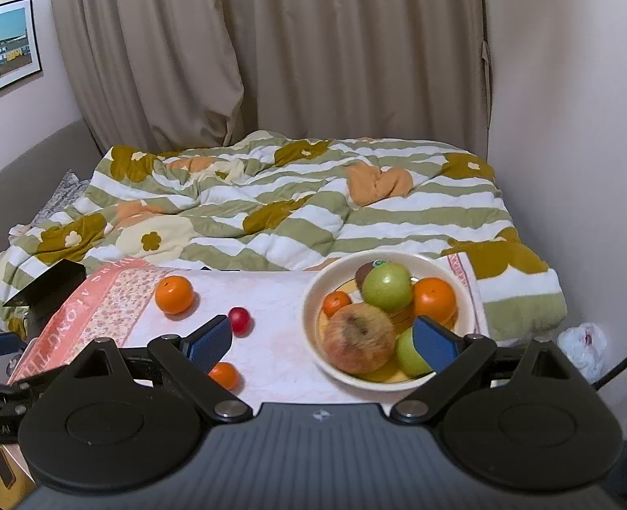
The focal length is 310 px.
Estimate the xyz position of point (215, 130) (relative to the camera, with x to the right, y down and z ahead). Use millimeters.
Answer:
(-487, -614, 1393)

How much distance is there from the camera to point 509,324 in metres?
0.457

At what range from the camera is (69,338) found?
1.248 ft

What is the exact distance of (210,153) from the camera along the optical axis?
51.33 inches

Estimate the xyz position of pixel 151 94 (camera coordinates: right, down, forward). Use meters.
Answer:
(-0.807, -0.783, 1.224)

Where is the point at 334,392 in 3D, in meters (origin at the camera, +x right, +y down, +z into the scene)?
(0.021, 0.143, 0.299)

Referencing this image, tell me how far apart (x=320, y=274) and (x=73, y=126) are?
5.814 feet

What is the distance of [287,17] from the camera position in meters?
1.051

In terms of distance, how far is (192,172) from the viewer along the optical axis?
3.691 ft

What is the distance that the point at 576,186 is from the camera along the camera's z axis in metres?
0.575

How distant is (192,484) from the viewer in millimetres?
36

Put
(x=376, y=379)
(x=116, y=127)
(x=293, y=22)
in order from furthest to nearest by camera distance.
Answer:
(x=116, y=127) → (x=293, y=22) → (x=376, y=379)

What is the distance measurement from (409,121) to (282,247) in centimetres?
99.7

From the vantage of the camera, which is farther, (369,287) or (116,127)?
(116,127)

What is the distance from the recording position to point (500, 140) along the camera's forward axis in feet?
3.351

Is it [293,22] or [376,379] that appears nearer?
[376,379]

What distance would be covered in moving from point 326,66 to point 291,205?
76.2 centimetres

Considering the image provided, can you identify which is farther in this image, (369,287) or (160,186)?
(160,186)

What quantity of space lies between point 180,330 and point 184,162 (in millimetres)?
967

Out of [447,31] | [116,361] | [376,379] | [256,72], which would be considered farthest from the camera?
[256,72]

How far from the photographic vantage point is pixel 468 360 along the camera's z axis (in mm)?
76

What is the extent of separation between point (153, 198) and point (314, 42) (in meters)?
0.932

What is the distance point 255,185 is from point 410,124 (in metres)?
0.809
